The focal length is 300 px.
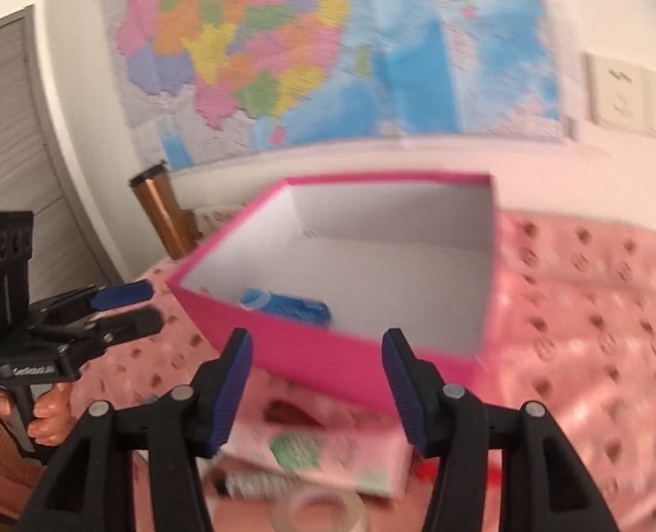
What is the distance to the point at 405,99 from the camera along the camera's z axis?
12.15 inches

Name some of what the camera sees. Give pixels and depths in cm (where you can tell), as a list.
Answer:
- tape roll [318,518]
- pink tube [318,454]: 17.0 cm
- pink box [328,358]: 19.3 cm
- pink patterned cloth [592,343]
- copper tumbler [161,214]: 50.0 cm
- small dark-capped tube [251,479]: 17.1 cm

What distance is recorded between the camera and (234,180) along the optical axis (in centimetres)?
53.4

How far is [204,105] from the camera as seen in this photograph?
1.490ft

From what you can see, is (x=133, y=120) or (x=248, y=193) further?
(x=133, y=120)

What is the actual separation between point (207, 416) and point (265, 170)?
0.471 metres

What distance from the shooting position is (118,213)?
38.41 inches

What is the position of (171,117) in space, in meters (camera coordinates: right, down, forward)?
(-0.334, -0.320, 0.512)

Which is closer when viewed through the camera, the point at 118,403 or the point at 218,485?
the point at 218,485

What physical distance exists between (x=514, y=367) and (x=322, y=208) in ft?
1.067

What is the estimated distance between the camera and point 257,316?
0.664 ft

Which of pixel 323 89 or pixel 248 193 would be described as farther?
pixel 248 193

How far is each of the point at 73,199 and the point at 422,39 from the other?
59.37 inches

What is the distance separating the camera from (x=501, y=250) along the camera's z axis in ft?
1.062

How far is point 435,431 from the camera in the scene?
66mm

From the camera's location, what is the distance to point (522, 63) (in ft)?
0.694

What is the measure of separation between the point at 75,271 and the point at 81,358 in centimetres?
144.4

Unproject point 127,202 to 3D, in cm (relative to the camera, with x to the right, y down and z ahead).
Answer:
(-71.5, -22.6, 86.4)
